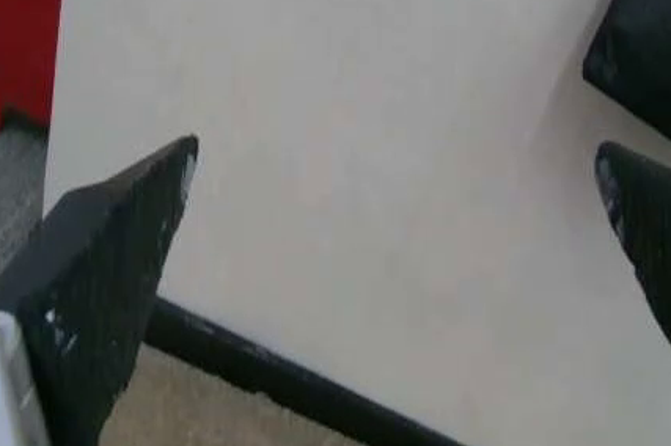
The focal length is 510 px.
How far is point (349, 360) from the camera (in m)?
0.555
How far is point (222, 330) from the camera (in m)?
0.553
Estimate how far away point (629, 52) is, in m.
0.355
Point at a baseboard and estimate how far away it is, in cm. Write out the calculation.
Pixel: (179, 333)
Edges: (337, 430), (355, 394)
Size in pixels = sqrt((355 - 337)**2 + (430 - 394)**2) = 40 px
True size ~ 4.4 cm
Depth = focal length * true size / size in pixels = 510 * 4.4 / 40 = 56.1 cm
